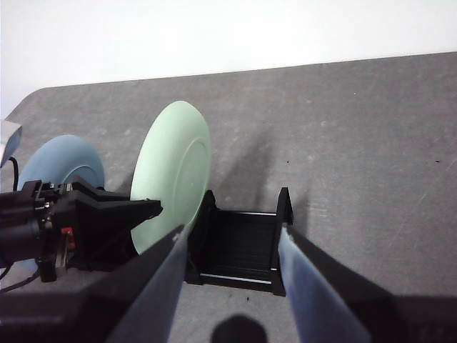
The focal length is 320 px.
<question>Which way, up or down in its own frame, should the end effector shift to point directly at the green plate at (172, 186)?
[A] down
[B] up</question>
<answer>A</answer>
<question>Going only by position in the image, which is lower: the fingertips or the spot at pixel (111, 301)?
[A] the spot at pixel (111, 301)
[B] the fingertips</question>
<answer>A</answer>
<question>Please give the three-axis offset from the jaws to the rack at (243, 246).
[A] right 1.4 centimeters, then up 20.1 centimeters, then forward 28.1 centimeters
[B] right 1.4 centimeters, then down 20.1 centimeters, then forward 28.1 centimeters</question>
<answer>B</answer>
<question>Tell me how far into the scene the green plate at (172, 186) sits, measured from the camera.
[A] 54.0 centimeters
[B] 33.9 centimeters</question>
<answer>B</answer>
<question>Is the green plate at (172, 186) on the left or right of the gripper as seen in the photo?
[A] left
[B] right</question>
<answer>A</answer>
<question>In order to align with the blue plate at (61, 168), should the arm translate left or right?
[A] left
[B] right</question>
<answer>A</answer>
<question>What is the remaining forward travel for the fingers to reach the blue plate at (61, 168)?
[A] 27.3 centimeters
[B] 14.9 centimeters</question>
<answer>A</answer>
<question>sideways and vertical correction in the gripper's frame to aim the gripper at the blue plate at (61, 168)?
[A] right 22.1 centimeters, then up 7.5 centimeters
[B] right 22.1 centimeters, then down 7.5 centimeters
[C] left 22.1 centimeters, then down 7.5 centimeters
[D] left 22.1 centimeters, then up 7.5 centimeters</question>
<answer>C</answer>
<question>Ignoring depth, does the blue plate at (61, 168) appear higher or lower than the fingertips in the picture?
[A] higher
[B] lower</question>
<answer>A</answer>
